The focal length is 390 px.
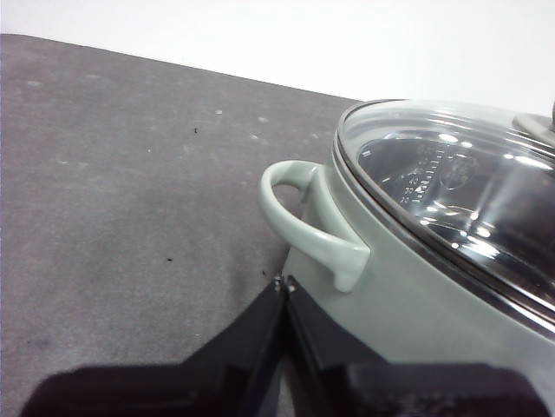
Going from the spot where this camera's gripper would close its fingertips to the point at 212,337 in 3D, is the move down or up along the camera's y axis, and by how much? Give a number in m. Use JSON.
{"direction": "down", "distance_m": 0.054}

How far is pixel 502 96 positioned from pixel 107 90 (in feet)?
2.490

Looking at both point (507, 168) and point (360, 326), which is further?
point (507, 168)

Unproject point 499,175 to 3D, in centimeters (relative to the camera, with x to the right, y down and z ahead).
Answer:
(16.6, -2.6, 30.5)

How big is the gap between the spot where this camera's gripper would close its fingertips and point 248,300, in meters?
0.156

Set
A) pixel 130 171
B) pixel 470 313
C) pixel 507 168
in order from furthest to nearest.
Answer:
pixel 130 171 > pixel 507 168 > pixel 470 313

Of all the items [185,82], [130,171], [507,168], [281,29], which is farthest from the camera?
[281,29]

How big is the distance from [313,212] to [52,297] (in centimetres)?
17.5

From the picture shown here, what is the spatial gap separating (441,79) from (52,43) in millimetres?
714

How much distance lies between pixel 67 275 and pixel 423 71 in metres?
0.736

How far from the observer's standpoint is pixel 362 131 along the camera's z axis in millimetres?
248

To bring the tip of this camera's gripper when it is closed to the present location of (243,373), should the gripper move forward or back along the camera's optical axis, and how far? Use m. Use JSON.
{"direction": "back", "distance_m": 0.064}

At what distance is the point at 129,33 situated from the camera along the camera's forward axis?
0.687m

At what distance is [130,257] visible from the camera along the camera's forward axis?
0.955 ft

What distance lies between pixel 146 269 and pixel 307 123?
15.74 inches

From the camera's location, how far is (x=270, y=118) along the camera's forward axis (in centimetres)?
59.8

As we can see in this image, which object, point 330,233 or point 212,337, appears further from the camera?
point 212,337

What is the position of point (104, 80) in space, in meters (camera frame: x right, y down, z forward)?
(-0.258, -0.185, 0.570)

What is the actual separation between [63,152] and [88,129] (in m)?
0.061

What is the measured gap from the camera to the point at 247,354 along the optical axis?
0.268 feet

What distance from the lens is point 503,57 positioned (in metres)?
0.777

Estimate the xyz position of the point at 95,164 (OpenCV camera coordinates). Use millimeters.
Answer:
(-182, -43, 382)

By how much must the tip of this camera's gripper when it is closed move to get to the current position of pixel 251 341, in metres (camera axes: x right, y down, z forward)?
(-0.007, 0.002, -0.046)

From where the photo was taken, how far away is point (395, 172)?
0.919 feet

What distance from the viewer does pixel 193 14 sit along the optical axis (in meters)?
0.681

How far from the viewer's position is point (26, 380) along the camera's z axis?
0.666 feet

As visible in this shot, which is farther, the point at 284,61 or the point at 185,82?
the point at 284,61
